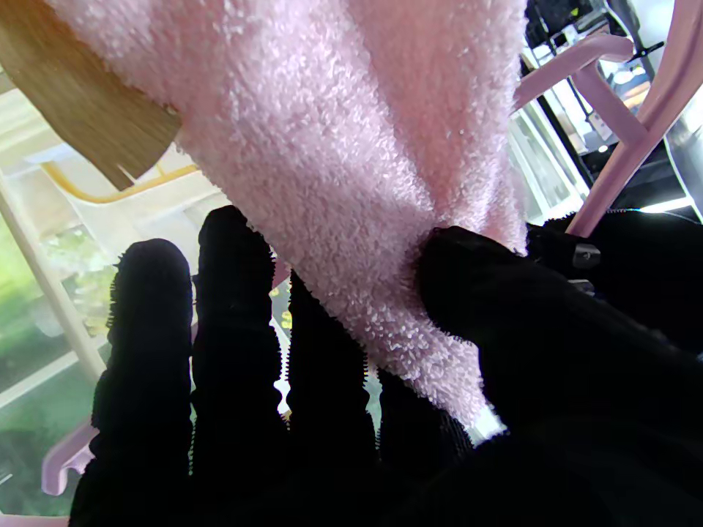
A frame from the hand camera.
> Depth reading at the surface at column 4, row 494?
15.1 in
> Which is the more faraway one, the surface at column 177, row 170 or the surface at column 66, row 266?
The surface at column 177, row 170
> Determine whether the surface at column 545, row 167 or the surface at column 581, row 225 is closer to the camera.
The surface at column 581, row 225
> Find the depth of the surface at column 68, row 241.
18.2 in
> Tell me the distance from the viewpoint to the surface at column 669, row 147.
46.3 in
